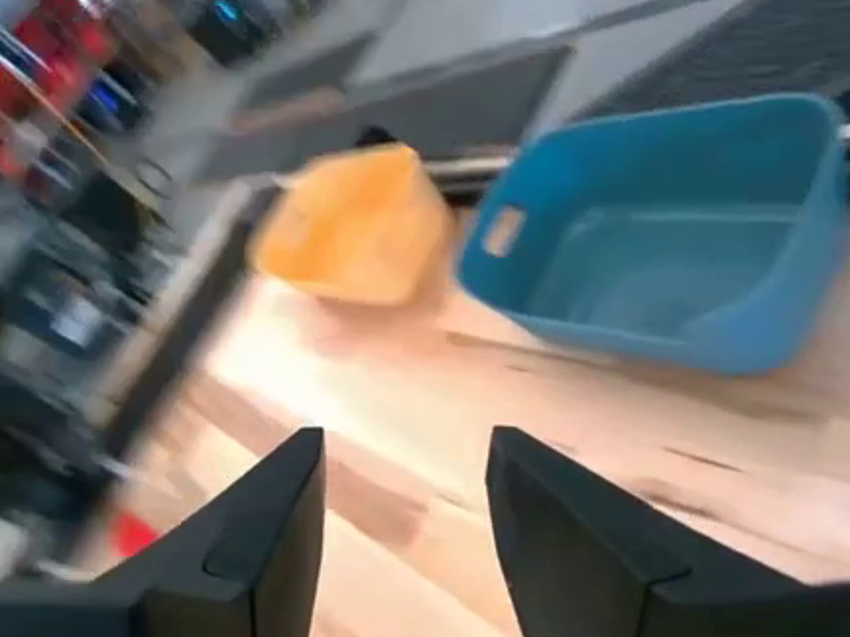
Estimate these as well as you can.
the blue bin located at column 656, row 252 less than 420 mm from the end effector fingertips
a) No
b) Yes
b
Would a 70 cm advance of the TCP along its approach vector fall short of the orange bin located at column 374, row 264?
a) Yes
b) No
b
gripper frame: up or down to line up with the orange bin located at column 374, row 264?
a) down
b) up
a
